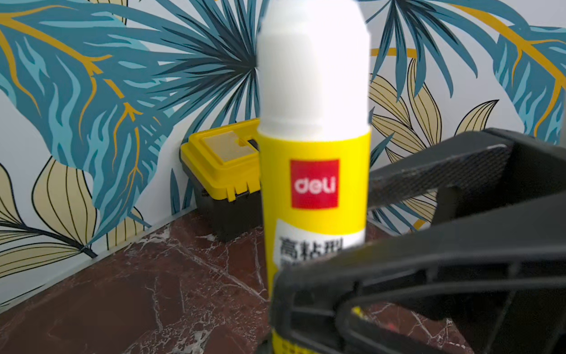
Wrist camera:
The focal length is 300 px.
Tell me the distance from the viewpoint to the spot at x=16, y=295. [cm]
57.0 centimeters
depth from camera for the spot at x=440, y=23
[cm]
53.1 centimeters
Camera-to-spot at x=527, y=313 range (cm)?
7.0 centimeters
